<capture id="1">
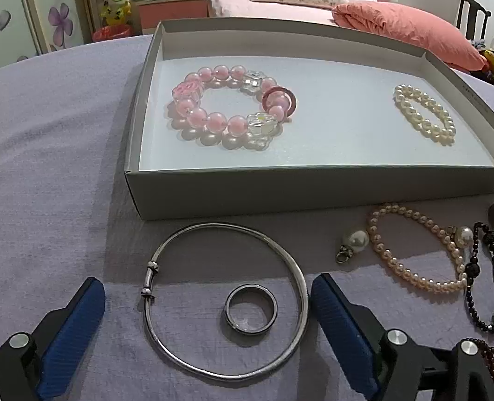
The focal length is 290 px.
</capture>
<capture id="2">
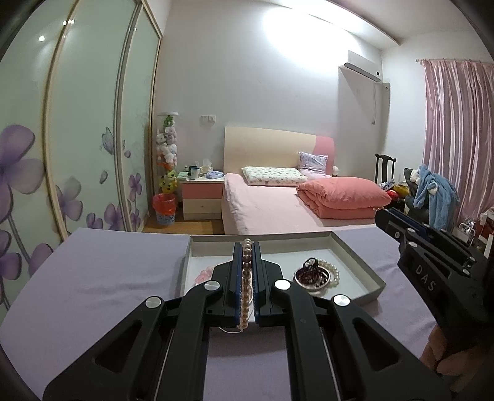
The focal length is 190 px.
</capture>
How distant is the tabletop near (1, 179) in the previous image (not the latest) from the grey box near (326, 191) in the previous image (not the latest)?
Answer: About 0.196 m apart.
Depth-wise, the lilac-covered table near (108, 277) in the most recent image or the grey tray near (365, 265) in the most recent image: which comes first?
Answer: I'd say the lilac-covered table.
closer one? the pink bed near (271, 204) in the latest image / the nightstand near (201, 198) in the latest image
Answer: The pink bed, I think.
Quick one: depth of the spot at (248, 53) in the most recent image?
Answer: I'd say 1.787 m.
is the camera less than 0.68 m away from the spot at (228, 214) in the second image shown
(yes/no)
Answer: No.
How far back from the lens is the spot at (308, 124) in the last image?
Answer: I'd estimate 2.214 m.
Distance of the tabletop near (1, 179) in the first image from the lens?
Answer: I'd estimate 0.136 m.
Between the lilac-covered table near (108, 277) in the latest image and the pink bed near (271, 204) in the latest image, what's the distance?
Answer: That's roughly 1.287 m.
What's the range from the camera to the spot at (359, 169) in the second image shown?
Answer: The camera is 2.566 m from the spot at (359, 169) in the second image shown.
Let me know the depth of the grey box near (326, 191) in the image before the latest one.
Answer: I'd estimate 0.129 m.
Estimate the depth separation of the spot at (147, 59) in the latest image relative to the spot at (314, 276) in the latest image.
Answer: 1.011 m farther.
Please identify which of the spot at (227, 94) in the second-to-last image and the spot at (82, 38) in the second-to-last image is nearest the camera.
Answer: the spot at (227, 94) in the second-to-last image
